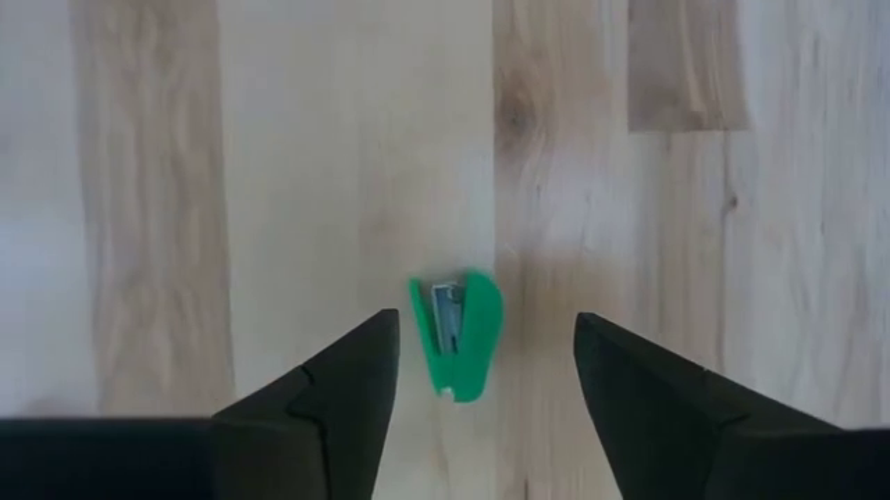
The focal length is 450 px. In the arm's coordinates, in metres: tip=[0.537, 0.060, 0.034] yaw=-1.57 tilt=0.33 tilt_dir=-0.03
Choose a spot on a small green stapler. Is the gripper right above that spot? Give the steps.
Small green stapler: at (458, 334)
Where the gripper would land: (479, 311)
Gap right in the image ≈ -0.006 m
Gap up in the image ≈ -0.007 m
Image right, in the arm's axes = (cos(yaw), sin(yaw)) = (cos(-1.57), sin(-1.57)) = (0.001, -1.000)
Image up, in the arm's axes = (-sin(yaw), cos(yaw)) = (1.000, 0.001)
Move = gap right · image right + gap up · image up = -0.006 · (0.001, -1.000) + (-0.007) · (1.000, 0.001) = (-0.007, 0.006) m
Target = tip + move = (0.537, 0.060) + (-0.007, 0.006) = (0.530, 0.066) m
Length of the move = √((-0.007)² + 0.006²) = 0.009 m
Lined up (within 0.02 m)? 0.009 < 0.02, so yes
